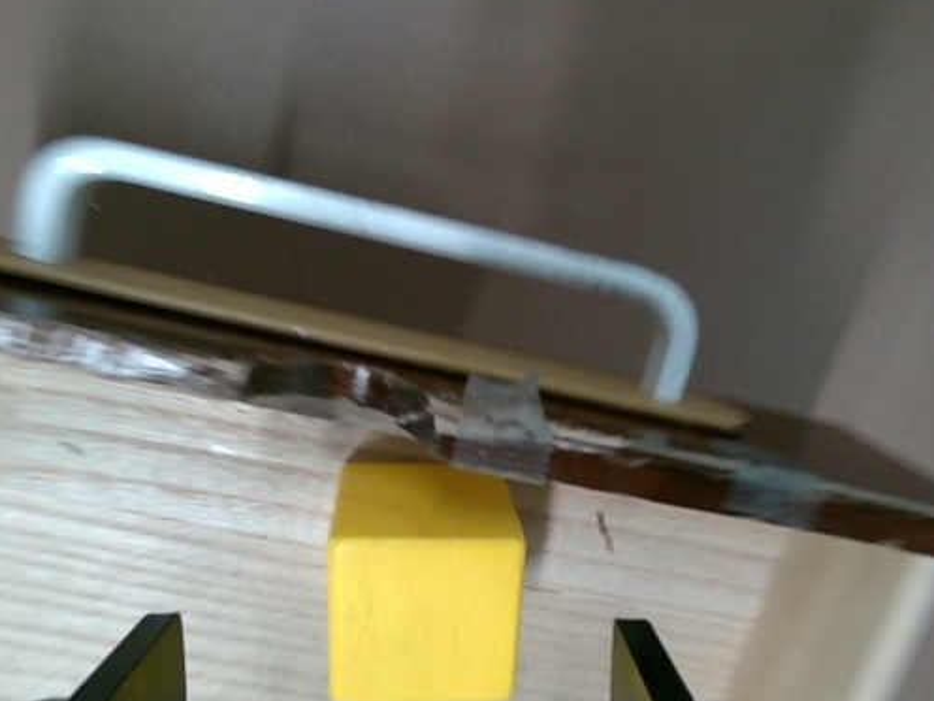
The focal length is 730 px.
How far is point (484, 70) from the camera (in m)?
0.289
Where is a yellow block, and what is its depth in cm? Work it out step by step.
Location: (424, 590)
Endpoints: (330, 585), (520, 585)
Apparent span = 520 - 330 = 190 px
Real span ~ 4.8 cm
Distance = focal length * real span / apparent span = 730 * 4.8 / 190 = 18.4 cm
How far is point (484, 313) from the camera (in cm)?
32.4
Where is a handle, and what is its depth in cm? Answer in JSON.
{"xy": [61, 172], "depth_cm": 16.8}
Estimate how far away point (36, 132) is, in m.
0.289
